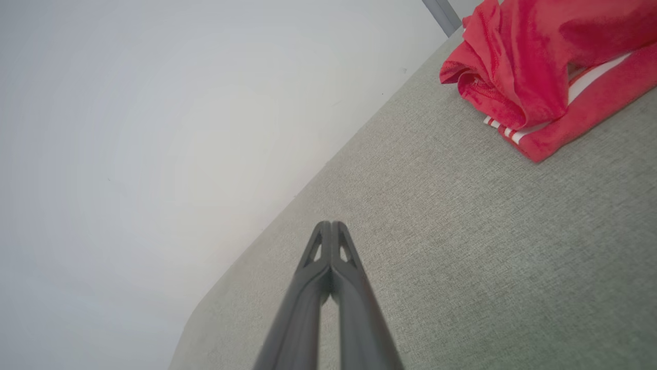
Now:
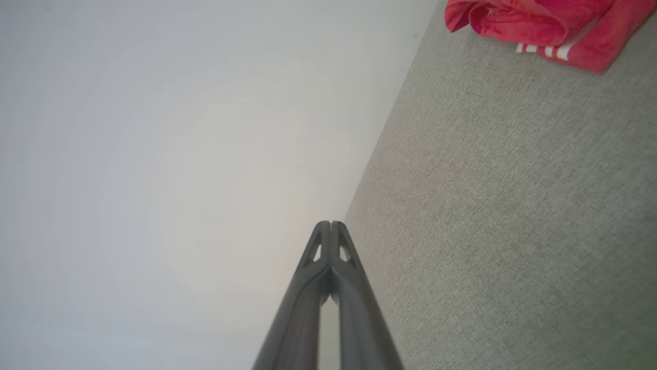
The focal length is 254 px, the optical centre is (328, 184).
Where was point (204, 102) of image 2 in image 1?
[181, 40]
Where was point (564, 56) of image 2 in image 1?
[517, 140]
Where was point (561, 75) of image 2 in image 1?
[508, 154]
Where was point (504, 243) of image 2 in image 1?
[425, 268]
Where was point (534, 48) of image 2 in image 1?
[497, 125]
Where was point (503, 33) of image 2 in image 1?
[479, 102]
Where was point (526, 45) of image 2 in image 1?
[492, 120]
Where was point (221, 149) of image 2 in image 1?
[182, 96]
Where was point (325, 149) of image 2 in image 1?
[288, 137]
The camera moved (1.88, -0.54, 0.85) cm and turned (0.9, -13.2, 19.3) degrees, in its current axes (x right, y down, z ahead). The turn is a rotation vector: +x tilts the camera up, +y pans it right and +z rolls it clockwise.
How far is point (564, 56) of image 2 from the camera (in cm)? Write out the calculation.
In image 1: (517, 140)
Lens distortion: too large to triangulate
Depth by eye ≈ 12.8 cm
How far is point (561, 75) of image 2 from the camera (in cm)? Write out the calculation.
In image 1: (508, 154)
Lens distortion: too large to triangulate
Depth by eye ≈ 13.6 cm
